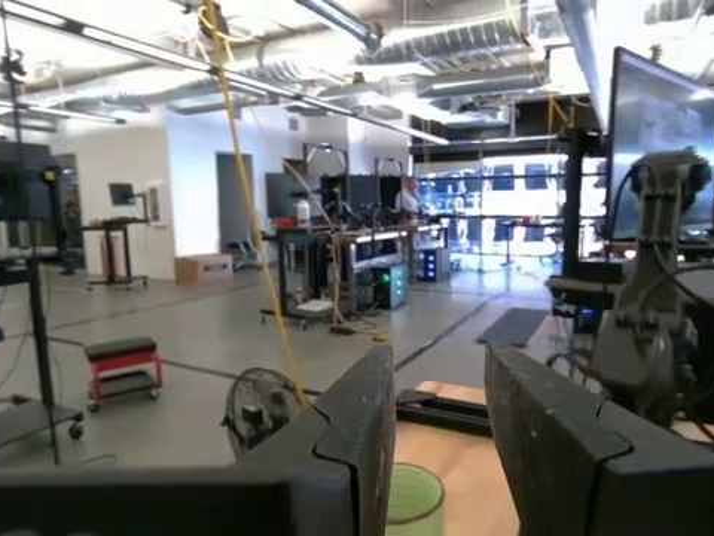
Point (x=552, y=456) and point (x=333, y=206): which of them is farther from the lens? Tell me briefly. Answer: It would be point (x=333, y=206).
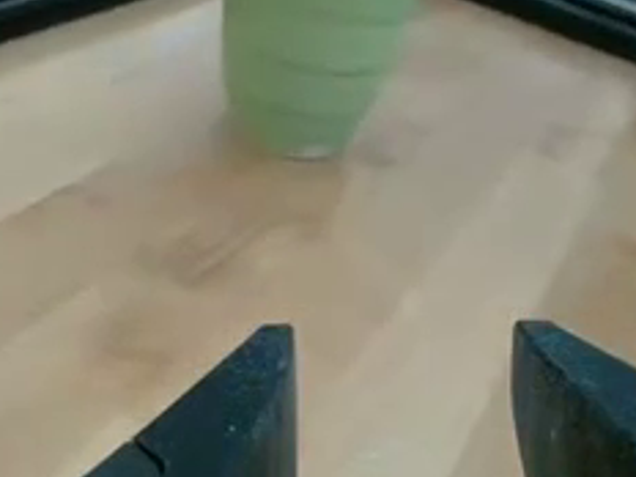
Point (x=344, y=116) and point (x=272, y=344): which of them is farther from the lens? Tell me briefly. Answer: It would be point (x=344, y=116).
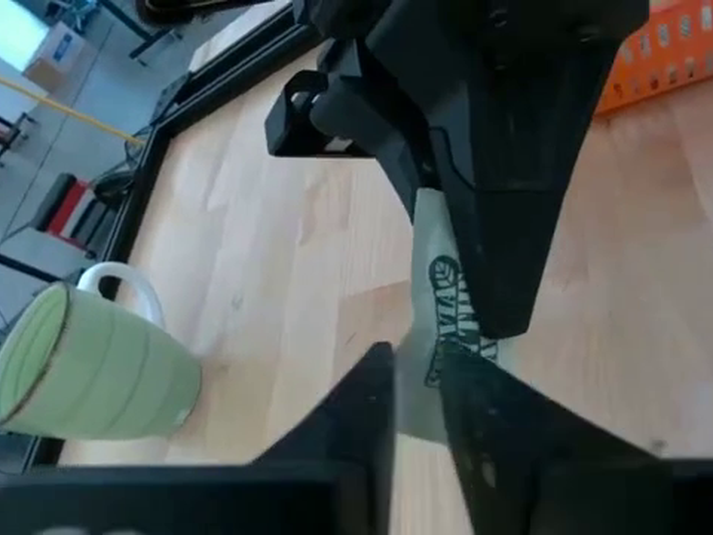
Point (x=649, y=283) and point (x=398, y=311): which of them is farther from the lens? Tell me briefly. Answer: It would be point (x=398, y=311).
